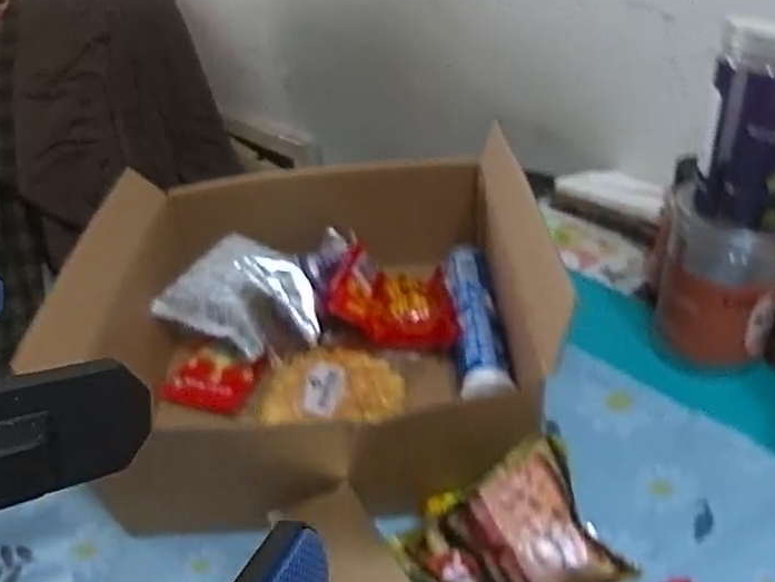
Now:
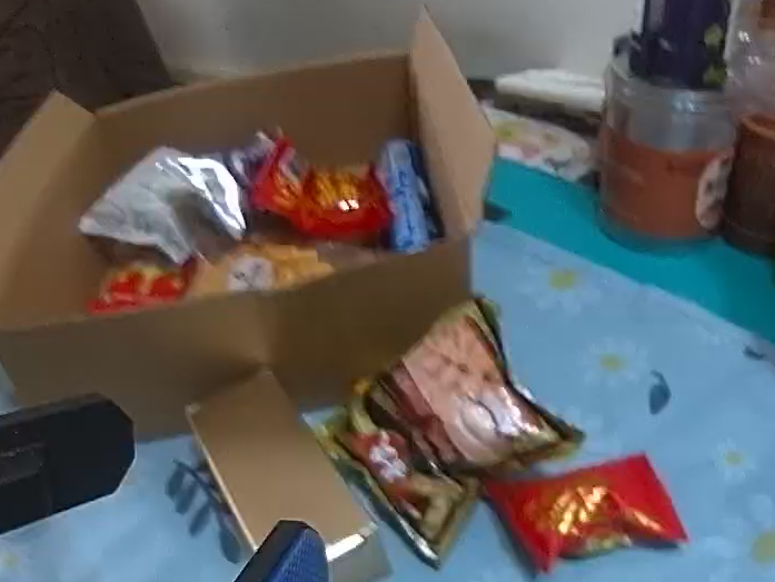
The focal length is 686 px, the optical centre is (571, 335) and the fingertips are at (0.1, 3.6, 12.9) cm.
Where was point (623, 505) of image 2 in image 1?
out of view
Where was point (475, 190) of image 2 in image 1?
[553, 342]
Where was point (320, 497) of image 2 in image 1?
out of view
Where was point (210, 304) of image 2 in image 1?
[299, 426]
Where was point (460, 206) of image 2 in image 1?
[536, 347]
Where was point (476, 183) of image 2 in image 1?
[555, 336]
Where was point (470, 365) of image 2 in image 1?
[541, 501]
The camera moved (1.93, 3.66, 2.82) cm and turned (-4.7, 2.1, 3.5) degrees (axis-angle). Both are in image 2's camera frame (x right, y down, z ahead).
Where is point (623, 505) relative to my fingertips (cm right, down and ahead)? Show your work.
In image 1: out of view, so can't triangulate
Depth: about 25.9 cm
Right of the camera = (x - centre x) * depth / focal length = (623 - 571) * 25.9 / 686 = 2.0 cm
Down from the camera = (y - centre y) * depth / focal length = (505 - 335) * 25.9 / 686 = 6.4 cm
From the fingertips = (right, down, depth) - fingertips = (2.0, 6.4, 25.9) - (0.1, 3.6, 12.9) = (1.9, 2.8, 13.0) cm
Between the fingers? no
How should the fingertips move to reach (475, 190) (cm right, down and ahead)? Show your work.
In image 1: (553, 342)
Lens distortion: small
With the camera's turn undone = (553, 342) rotated by (4.7, -2.1, -3.5) degrees = (526, 287)
Shift in y = 287 - 190 = 97 px
Pixels from centre = 287 - 335 = -48 px
Depth = (focal length * move down - pixels from centre * move ahead) / shift = (686 * 3.66 - (-48) * 2.82) / 97 = (2510.76 - (-135.36)) / 97 = 2646.12 / 97 = 27.3 cm
Right of the camera: about -3.9 cm
Down from the camera: about -5.9 cm
From the fingertips = (right, down, depth) - fingertips = (-3.9, -5.9, 27.3) - (0.1, 3.6, 12.9) = (-4.0, -9.5, 14.4) cm
Between the fingers? no
